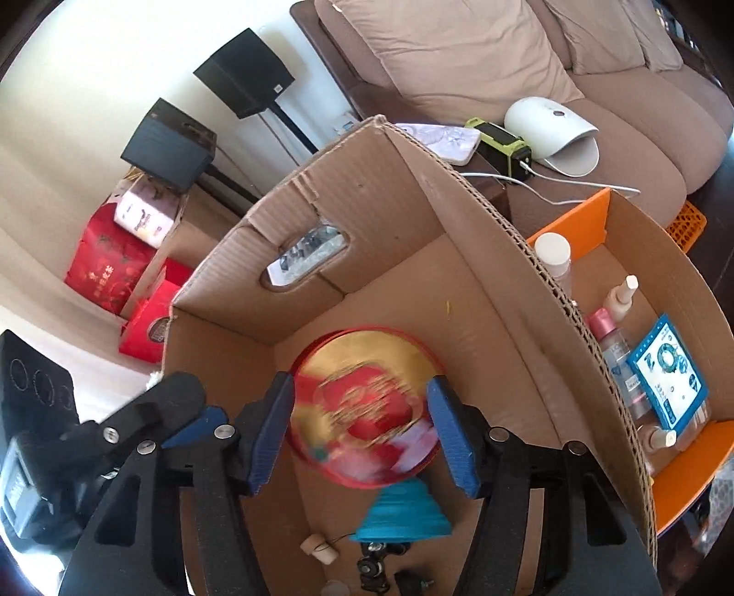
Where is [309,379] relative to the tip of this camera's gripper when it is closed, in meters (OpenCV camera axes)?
(-0.033, 0.011, 0.045)

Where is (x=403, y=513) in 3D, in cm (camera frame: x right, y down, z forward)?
(2.7, 13.2, 14.2)

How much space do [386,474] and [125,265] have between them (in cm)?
70.9

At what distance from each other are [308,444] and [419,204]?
195 millimetres

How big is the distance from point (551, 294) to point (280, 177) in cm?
94.7

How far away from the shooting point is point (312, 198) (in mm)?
191

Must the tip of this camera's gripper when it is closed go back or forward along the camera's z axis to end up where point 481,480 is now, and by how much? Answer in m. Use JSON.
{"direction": "back", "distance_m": 0.070}

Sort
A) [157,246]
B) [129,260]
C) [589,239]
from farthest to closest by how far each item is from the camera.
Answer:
[157,246]
[129,260]
[589,239]

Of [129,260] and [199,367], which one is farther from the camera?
[129,260]

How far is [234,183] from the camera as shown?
67.3 cm

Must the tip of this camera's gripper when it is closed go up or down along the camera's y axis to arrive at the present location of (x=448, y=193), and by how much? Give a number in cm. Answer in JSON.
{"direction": "up", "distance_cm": 9.3}

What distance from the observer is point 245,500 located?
0.181 meters

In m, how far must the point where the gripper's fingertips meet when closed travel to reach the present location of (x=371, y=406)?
0.042

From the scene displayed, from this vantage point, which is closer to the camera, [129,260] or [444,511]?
[444,511]

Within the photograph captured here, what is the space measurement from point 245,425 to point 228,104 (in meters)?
0.795

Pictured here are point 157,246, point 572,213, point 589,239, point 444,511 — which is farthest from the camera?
point 157,246

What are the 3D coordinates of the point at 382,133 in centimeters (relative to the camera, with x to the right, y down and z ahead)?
(1.5, -11.2, 15.9)

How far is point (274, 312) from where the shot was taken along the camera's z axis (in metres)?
0.277

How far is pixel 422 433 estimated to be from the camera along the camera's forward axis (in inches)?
6.10

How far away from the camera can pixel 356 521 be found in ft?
0.630

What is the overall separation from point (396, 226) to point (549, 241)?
0.410 feet

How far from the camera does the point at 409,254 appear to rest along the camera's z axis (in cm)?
26.0

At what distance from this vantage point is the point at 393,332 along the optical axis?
7.11 inches

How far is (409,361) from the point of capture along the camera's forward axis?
17.0cm

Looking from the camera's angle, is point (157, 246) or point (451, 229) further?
point (157, 246)

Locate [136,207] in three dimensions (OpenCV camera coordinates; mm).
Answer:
(-521, -228, 478)

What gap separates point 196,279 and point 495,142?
506mm
